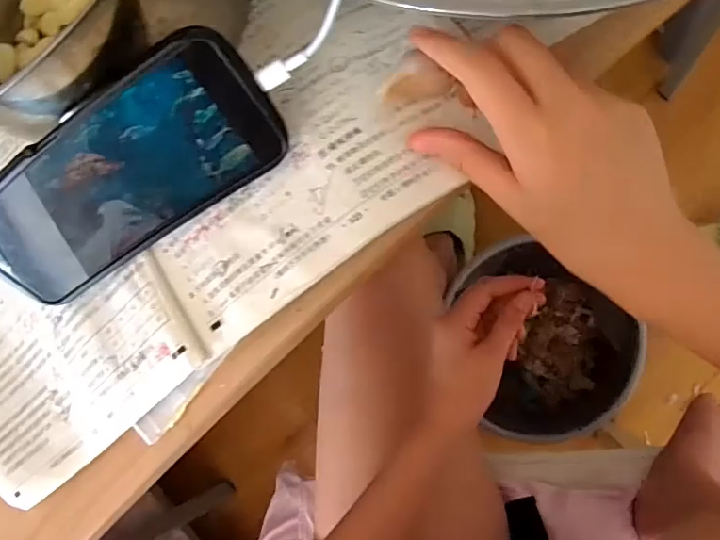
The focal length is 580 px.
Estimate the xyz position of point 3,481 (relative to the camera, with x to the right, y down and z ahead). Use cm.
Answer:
(-23.3, 12.8, 30.2)

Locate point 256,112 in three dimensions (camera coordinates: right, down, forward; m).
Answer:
(-0.046, -0.069, 0.246)

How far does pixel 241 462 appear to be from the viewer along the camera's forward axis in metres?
1.096

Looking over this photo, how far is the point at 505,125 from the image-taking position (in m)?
0.223

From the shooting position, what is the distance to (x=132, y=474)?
1.013 feet

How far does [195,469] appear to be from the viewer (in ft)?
3.329

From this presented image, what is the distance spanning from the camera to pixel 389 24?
288mm

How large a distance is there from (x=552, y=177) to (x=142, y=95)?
17.2 centimetres

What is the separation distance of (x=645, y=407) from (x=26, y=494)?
35.51 inches

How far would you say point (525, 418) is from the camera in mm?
777

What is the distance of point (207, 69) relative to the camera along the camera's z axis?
0.738ft

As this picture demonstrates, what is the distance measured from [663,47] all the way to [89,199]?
1.027 meters

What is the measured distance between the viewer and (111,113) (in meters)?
0.226

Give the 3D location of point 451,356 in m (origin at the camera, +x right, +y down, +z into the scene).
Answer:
(0.067, 0.064, 0.424)

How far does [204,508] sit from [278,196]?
2.800 ft

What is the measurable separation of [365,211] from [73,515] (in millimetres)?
266

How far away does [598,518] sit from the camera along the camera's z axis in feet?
1.645
